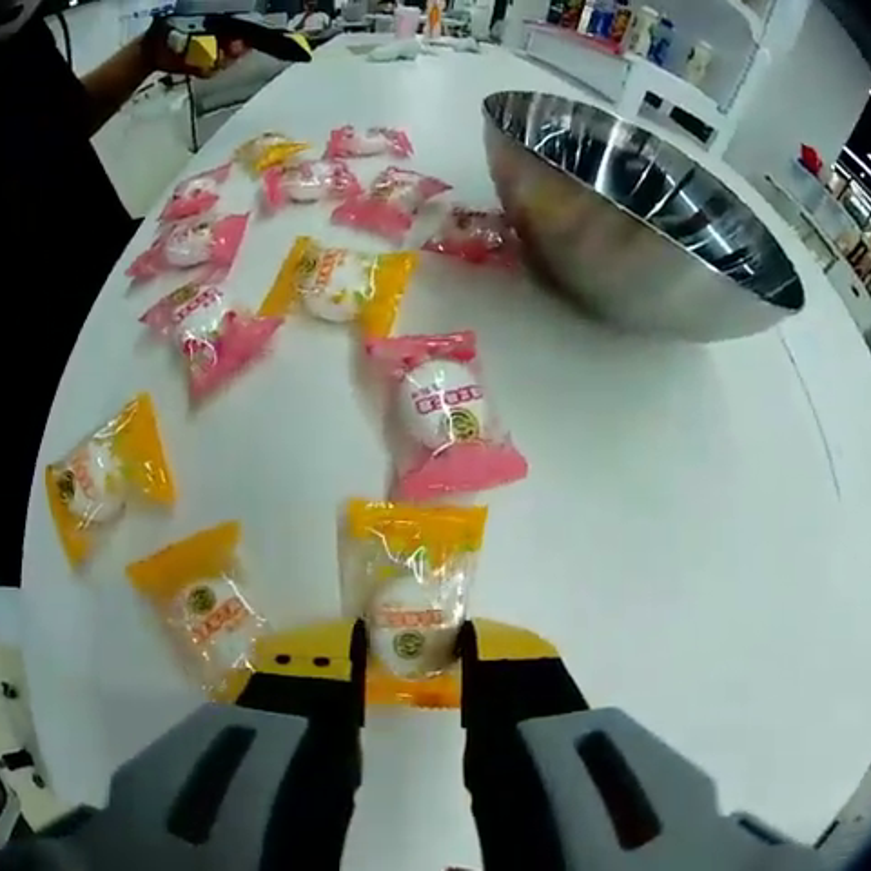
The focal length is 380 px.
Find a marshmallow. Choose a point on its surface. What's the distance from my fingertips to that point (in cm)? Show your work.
Where the fingertips would meet: at (445, 594), depth: about 12.8 cm
Marshmallow: at (443, 409), depth: about 13.8 cm
Forward = object depth - fingertip depth = 13.8 - 12.8 = 1.0 cm
Right of the fingertips: about -0.1 cm
Down from the fingertips: about -6.6 cm
Straight-line distance = sqrt(forward^2 + right^2 + down^2) = sqrt(1.0^2 + (-0.1)^2 + (-6.6)^2) = 6.7 cm
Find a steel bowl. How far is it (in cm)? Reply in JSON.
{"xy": [628, 227], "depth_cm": 9.9}
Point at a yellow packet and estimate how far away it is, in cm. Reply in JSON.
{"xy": [343, 285], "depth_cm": 16.0}
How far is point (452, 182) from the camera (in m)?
0.243
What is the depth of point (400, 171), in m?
0.211
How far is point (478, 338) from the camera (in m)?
0.177
